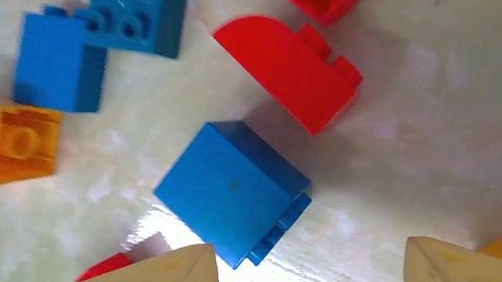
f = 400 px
Is the blue lego seen at (235, 187) offset to the right relative to the end effector? Return JSON.
=> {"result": false}
fingertips past the blue lego seen at (235, 187) after moving the gripper 2 cm forward? Return JSON.
=> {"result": false}
